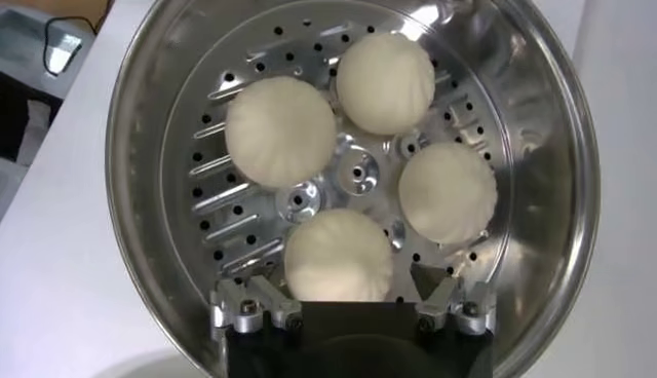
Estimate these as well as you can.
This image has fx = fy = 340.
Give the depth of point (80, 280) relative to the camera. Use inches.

13in

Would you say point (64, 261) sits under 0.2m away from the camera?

No

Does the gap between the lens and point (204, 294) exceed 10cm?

Yes

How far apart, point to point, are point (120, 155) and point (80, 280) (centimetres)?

26cm

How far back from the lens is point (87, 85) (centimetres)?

36cm

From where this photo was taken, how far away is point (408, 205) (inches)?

10in

